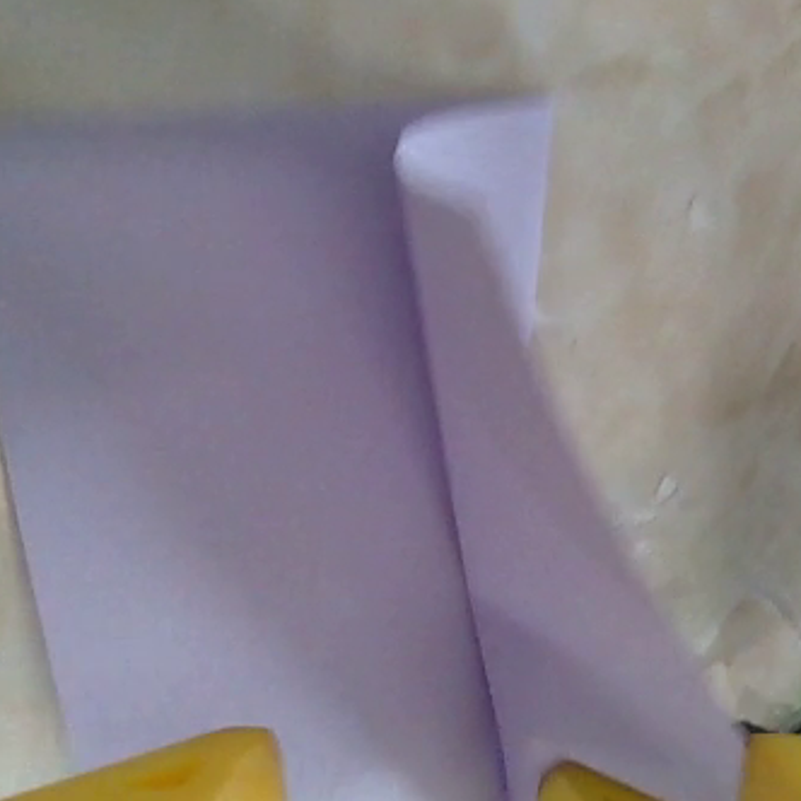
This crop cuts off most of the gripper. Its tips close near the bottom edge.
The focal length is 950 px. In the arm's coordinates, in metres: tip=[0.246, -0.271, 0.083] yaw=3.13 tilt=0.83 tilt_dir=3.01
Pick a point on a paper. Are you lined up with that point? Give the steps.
Paper: at (232, 401)
Spot straight below the gripper: (144, 496)
Gap right in the picture ≈ 0.016 m
Gap up in the picture ≈ 0.009 m
Picture right, in the arm's axes = (cos(yaw), sin(yaw)) = (cos(3.13), sin(3.13)) = (-1.000, 0.012)
Picture up, in the arm's axes = (-sin(yaw), cos(yaw)) = (-0.012, -1.000)
Move = gap right × picture right + gap up × picture up = 0.016 × (-1.000, 0.012) + 0.009 × (-0.012, -1.000) = (-0.016, -0.009) m
New position = tip + move = (0.246, -0.271) + (-0.016, -0.009) = (0.230, -0.280) m
Length of the move = √((-0.016)² + (-0.009)²) = 0.018 m
Lined up (within 0.02 m)? 0.018 < 0.02, so yes
